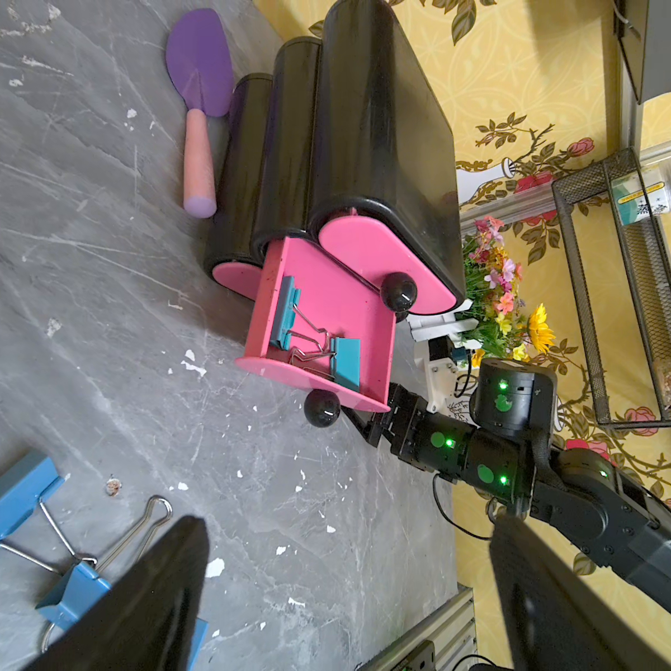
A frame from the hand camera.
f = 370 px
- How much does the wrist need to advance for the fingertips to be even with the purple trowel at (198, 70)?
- Approximately 35.6 centimetres
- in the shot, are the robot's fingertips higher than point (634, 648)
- Yes
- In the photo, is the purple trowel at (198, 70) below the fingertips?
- No
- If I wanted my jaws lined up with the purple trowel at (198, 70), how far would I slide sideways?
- Left by 13.7 centimetres
